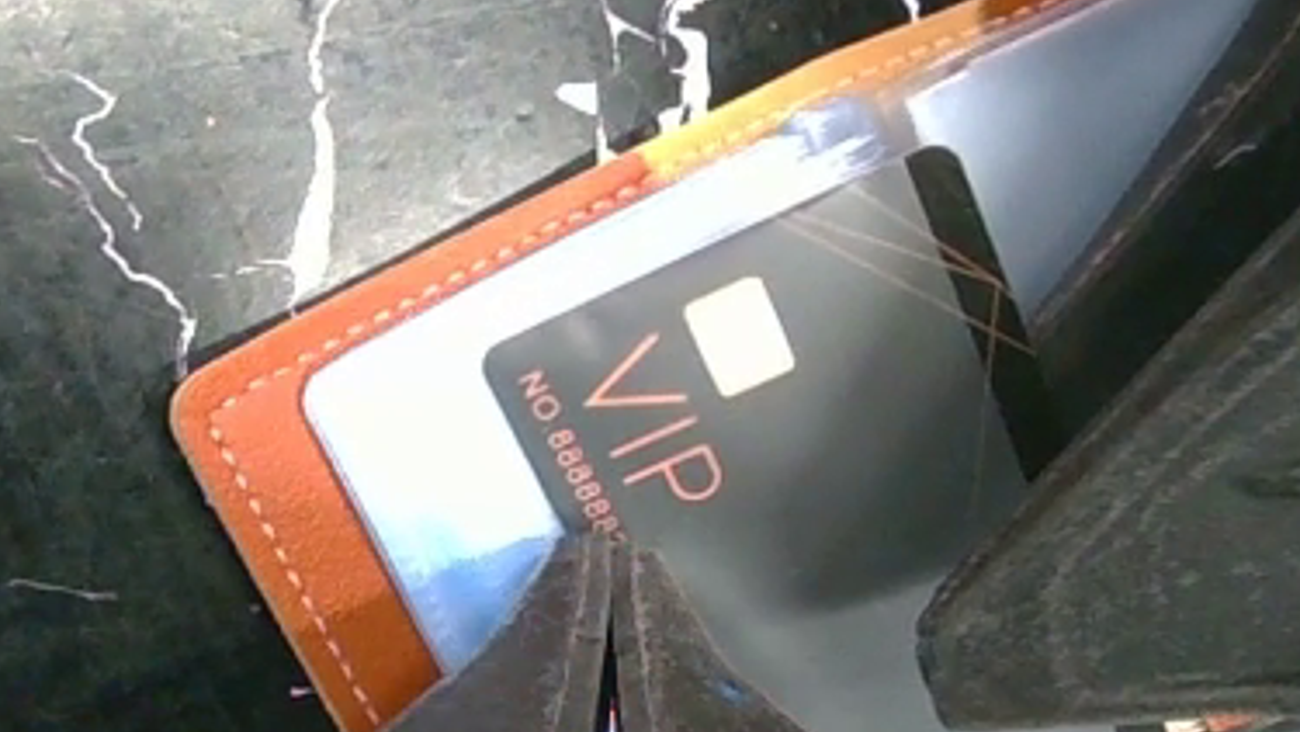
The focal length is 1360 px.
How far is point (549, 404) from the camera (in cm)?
14.7
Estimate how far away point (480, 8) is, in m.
0.143
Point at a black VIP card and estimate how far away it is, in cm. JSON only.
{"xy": [802, 411], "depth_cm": 15.2}
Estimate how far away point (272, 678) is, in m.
0.147
